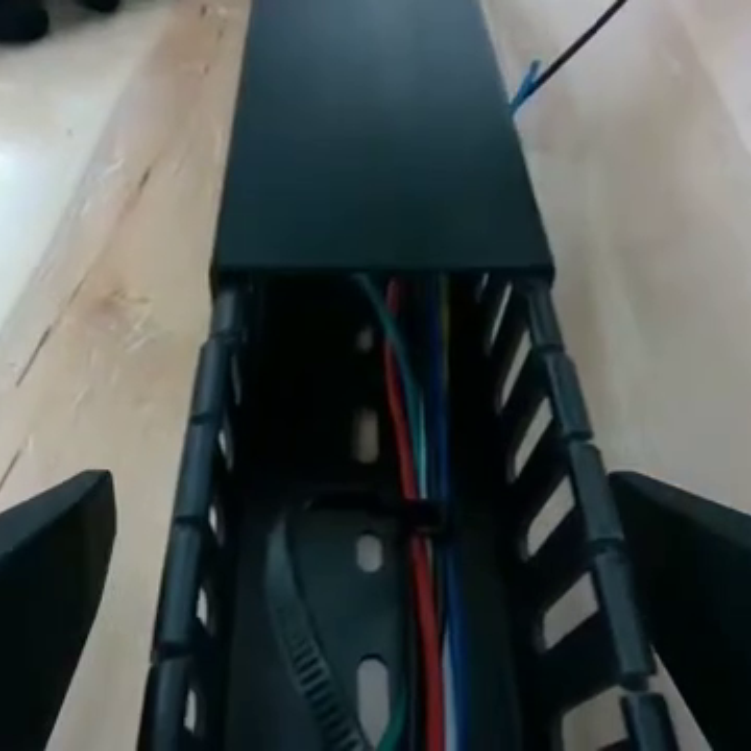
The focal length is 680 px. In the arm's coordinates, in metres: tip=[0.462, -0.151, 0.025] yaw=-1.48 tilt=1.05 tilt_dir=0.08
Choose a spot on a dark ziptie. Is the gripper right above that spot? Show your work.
Dark ziptie: pixel (391, 512)
Going straight down, the gripper lands at: (356, 544)
Gap right in the image ≈ 0.007 m
Gap up in the image ≈ 0.005 m
Image right, in the arm's axes = (cos(yaw), sin(yaw)) = (cos(-1.48), sin(-1.48)) = (0.091, -0.996)
Image up, in the arm's axes = (-sin(yaw), cos(yaw)) = (0.996, 0.091)
Move = gap right × image right + gap up × image up = 0.007 × (0.091, -0.996) + 0.005 × (0.996, 0.091) = (0.006, -0.007) m
Target = tip + move = (0.462, -0.151) + (0.006, -0.007) = (0.468, -0.158) m
Length of the move = √(0.006² + (-0.007)²) = 0.009 m
Lined up (within 0.02 m)? 0.009 < 0.02, so yes
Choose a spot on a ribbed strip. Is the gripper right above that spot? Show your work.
Ribbed strip: pixel (301, 624)
Going straight down, the gripper lands at: (356, 544)
Gap right in the image ≈ -0.010 m
Gap up in the image ≈ -0.014 m
Image right, in the arm's axes = (cos(yaw), sin(yaw)) = (cos(-1.48), sin(-1.48)) = (0.091, -0.996)
Image up, in the arm's axes = (-sin(yaw), cos(yaw)) = (0.996, 0.091)
Move = gap right × image right + gap up × image up = -0.010 × (0.091, -0.996) + (-0.014) × (0.996, 0.091) = (-0.015, 0.009) m
Target = tip + move = (0.462, -0.151) + (-0.015, 0.009) = (0.447, -0.142) m
Length of the move = √((-0.015)² + 0.009²) = 0.017 m
Lined up (within 0.02 m)? 0.017 < 0.02, so yes
